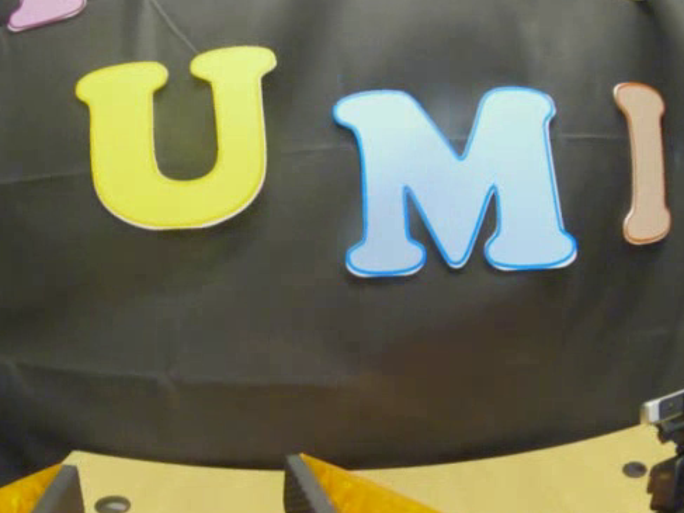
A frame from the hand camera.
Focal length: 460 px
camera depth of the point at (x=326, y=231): 43.5 centimetres.
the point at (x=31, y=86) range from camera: 38.3 centimetres.
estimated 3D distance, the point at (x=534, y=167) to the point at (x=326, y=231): 23.4 centimetres.
